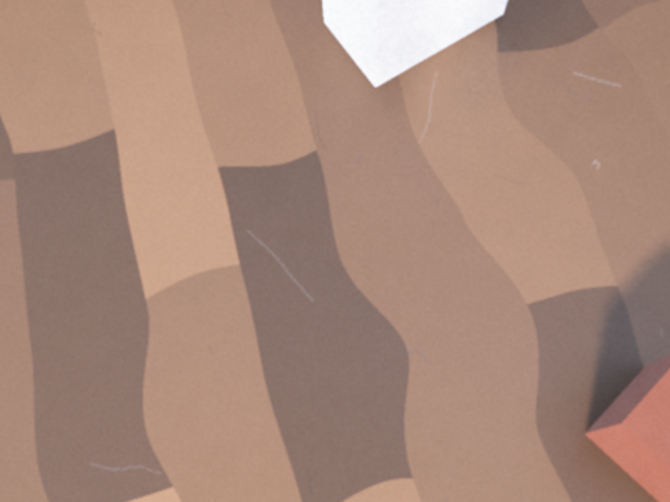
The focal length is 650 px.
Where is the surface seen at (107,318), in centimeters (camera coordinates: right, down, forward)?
(-10.1, 3.0, 29.0)

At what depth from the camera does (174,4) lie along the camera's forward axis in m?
0.350

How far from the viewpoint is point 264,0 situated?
1.143 feet

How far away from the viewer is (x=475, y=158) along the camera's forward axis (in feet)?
1.016

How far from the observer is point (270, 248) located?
29.8cm

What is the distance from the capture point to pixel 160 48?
34.0 cm

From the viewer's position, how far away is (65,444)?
0.271 meters

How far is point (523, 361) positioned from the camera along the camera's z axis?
275 millimetres

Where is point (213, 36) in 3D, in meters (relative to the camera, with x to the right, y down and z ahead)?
(-0.063, -0.111, 0.342)

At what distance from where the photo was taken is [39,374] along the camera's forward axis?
282 mm

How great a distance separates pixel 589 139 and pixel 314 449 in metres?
0.191

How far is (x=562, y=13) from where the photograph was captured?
1.106 feet

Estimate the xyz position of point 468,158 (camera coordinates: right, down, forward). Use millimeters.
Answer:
(63, -43, 310)
